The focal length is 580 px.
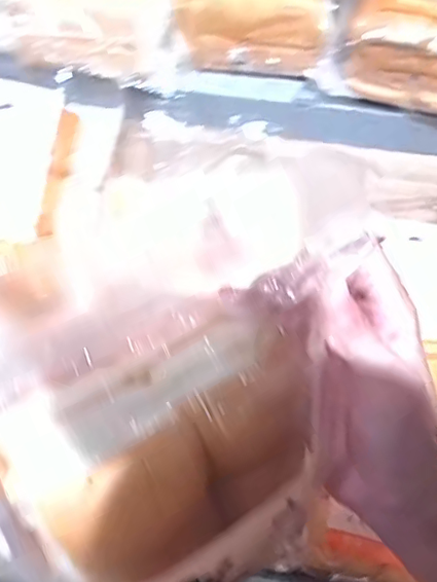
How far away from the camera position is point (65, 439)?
0.238 meters

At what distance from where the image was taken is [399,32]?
0.528 meters

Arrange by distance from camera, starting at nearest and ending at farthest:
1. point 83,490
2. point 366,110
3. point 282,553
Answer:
1. point 83,490
2. point 282,553
3. point 366,110

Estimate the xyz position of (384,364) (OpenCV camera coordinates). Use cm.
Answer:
(7.0, 3.1, 24.0)

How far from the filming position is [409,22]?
0.522 metres

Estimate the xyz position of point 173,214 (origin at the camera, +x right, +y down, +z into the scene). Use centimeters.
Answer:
(-4.6, -7.7, 59.3)

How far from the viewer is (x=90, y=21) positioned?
1.841 feet

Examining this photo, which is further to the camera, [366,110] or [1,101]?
[366,110]

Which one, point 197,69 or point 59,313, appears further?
point 197,69

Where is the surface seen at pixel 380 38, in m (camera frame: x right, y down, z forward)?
(0.148, -0.230, 0.537)

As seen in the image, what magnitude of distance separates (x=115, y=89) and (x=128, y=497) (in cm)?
40.7

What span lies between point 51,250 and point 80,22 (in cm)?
22.3

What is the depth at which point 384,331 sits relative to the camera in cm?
27.0

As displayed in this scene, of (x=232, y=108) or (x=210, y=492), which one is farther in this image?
(x=232, y=108)

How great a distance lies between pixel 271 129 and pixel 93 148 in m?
0.200

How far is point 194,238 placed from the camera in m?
0.592

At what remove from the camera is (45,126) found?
46.7 centimetres

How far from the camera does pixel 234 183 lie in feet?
1.929

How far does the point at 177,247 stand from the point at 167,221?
28 mm

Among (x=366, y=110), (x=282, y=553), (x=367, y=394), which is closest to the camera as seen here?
(x=367, y=394)

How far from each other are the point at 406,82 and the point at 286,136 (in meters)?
0.137

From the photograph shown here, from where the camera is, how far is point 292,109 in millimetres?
598

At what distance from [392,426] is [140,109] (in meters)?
0.461
